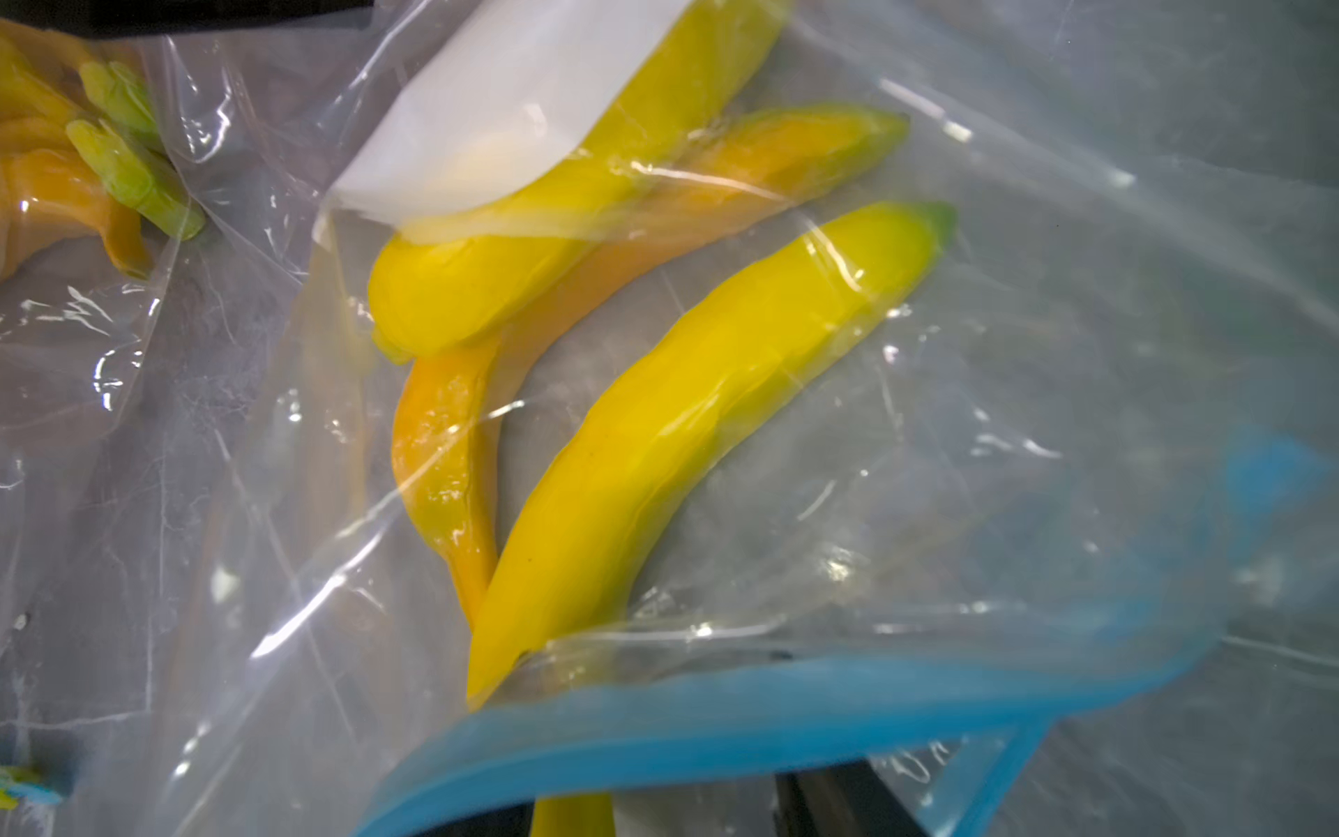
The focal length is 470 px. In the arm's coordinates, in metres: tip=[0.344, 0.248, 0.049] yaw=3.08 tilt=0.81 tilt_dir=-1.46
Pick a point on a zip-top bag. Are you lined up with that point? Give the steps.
Zip-top bag: at (1050, 326)
Going straight down, the gripper lands at: (681, 651)
Offset right in the image ~ 0.109 m
Offset up in the image ~ 0.082 m
Image right, in the arm's axes = (cos(yaw), sin(yaw)) = (cos(3.08), sin(3.08)) = (-0.998, 0.062)
Image up, in the arm's axes = (-sin(yaw), cos(yaw)) = (-0.062, -0.998)
Move = offset right * image right + offset up * image up = 0.109 * (-0.998, 0.062) + 0.082 * (-0.062, -0.998) = (-0.114, -0.075) m
New position = tip + move = (0.344, 0.248) + (-0.114, -0.075) = (0.230, 0.173) m
Length of the move = sqrt((-0.114)**2 + (-0.075)**2) = 0.136 m
Lined up (within 0.02 m)? 0.136 >= 0.02, so no
